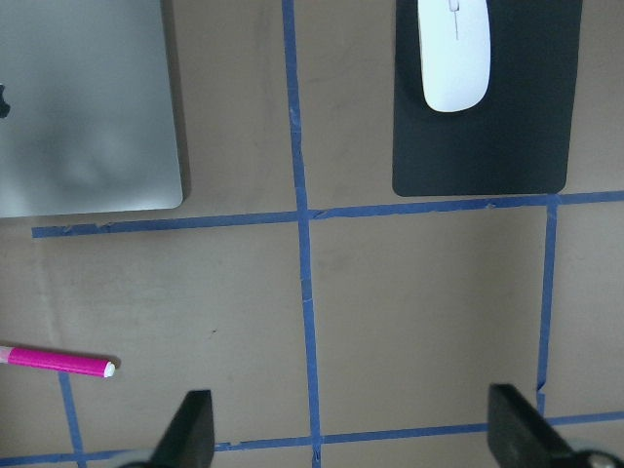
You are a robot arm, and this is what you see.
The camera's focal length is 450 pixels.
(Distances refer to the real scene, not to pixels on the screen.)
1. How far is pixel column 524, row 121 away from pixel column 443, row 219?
Roughly 11.4 centimetres in a straight line.
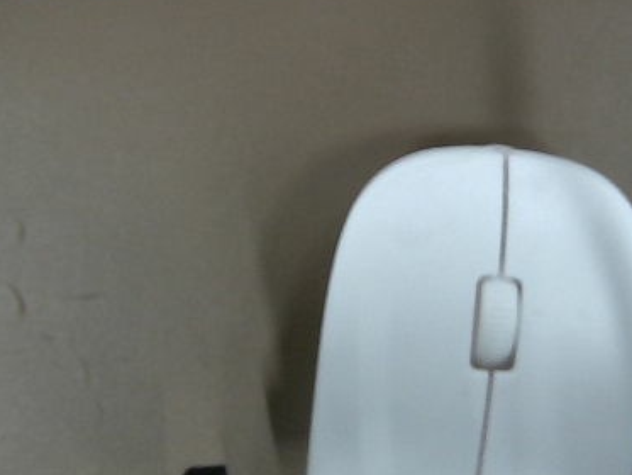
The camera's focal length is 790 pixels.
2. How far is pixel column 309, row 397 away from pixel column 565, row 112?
Roughly 7.5 centimetres in a straight line.
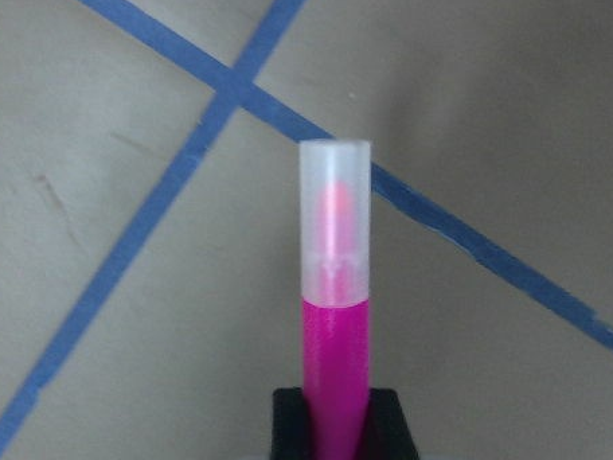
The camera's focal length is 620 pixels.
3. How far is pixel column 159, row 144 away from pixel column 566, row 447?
Roughly 21.6 centimetres in a straight line.
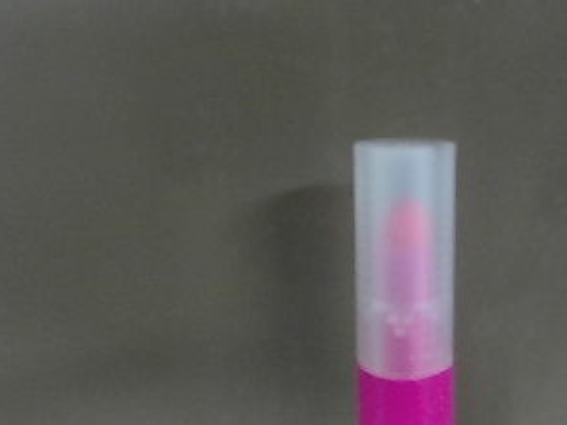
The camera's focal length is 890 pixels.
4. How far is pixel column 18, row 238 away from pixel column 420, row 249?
Roughly 8.2 centimetres in a straight line.
